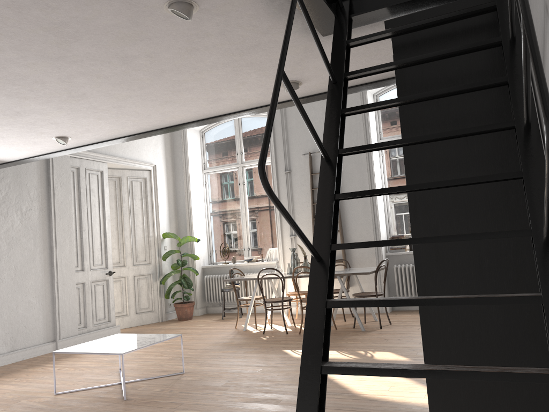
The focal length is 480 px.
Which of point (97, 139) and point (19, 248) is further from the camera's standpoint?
point (19, 248)

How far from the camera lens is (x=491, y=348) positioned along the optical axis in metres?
2.33

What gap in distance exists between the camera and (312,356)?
1727 millimetres

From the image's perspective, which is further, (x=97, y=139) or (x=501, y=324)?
(x=97, y=139)

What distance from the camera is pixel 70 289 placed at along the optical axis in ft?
22.9

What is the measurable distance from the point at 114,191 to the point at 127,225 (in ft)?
2.07

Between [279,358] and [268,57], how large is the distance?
327cm

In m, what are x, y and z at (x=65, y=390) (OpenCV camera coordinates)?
(-1.99, 1.71, 4.52)

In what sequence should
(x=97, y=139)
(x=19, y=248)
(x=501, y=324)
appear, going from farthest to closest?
(x=19, y=248), (x=97, y=139), (x=501, y=324)

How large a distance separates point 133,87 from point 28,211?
12.6ft

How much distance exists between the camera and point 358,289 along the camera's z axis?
7877 millimetres

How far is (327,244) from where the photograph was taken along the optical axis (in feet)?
6.36

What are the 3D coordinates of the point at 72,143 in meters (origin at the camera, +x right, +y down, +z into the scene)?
(-2.15, -0.71, 5.06)

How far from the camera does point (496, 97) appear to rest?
92.9 inches

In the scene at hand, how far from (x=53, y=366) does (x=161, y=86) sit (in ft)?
9.13

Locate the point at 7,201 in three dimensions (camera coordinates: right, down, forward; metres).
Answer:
(-3.49, -0.11, 6.22)

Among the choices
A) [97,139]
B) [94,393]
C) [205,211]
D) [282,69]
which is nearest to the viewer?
[282,69]

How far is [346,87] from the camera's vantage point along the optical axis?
2454mm

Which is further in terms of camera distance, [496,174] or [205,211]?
[205,211]

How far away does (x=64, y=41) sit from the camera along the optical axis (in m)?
2.72

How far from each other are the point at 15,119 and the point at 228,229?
5744 millimetres

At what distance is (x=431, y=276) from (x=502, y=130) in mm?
849

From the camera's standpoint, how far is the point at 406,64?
2.33 meters
